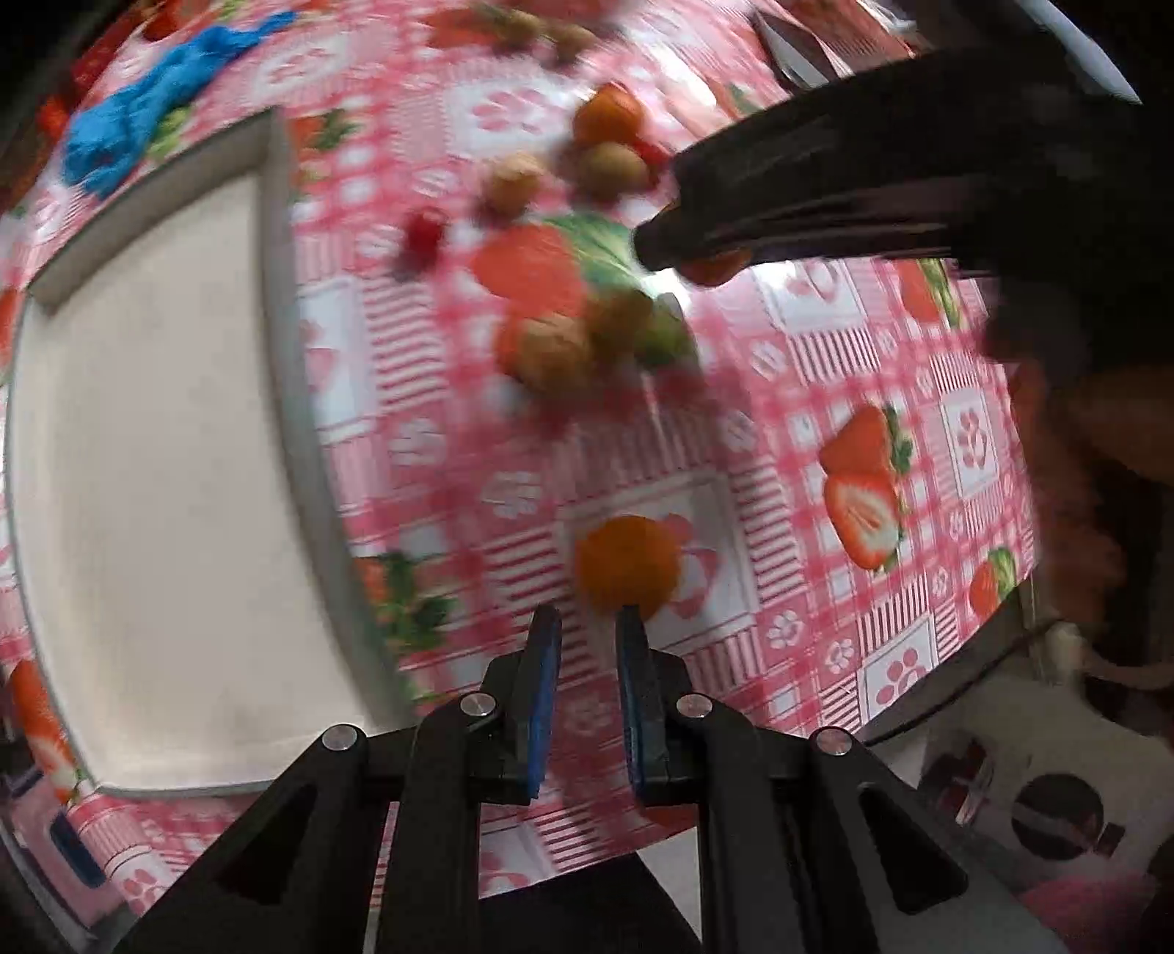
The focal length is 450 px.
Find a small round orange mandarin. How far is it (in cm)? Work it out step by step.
Position in the image: (626, 563)
Edges: (574, 557), (680, 574)
Apparent span = √((680 - 574)² + (574 - 557)²) = 107 px
True span ≈ 3.9 cm
Distance from the camera = focal length · true span / apparent span = 450 · 3.9 / 107 = 16.4 cm
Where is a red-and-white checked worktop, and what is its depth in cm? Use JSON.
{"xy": [807, 410], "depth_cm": 17.8}
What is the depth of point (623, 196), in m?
0.163
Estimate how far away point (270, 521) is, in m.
0.132
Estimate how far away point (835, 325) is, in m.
0.183
